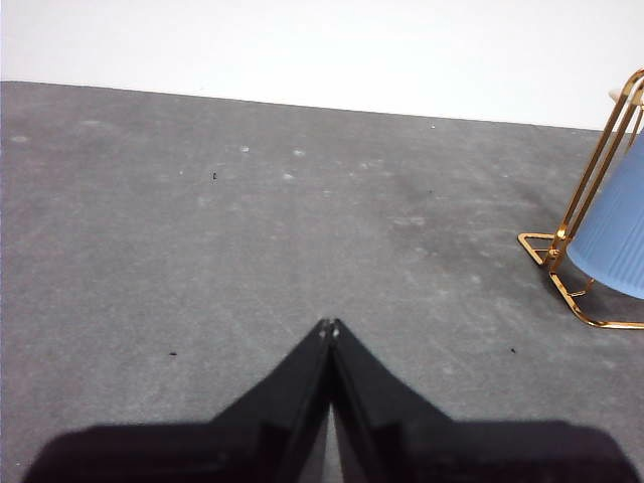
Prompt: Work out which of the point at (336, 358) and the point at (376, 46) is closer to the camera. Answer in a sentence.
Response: The point at (336, 358) sits closer.

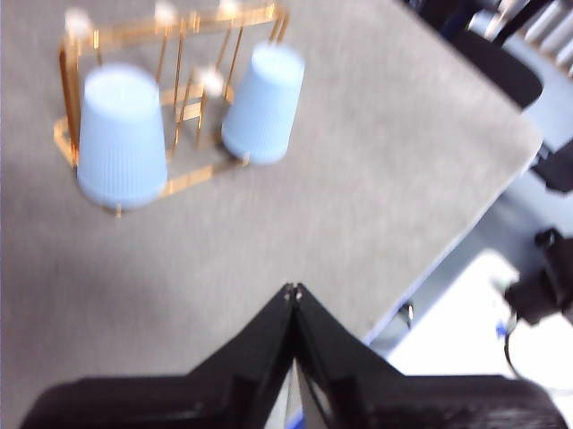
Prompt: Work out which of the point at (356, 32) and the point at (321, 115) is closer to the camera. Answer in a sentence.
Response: The point at (321, 115) sits closer.

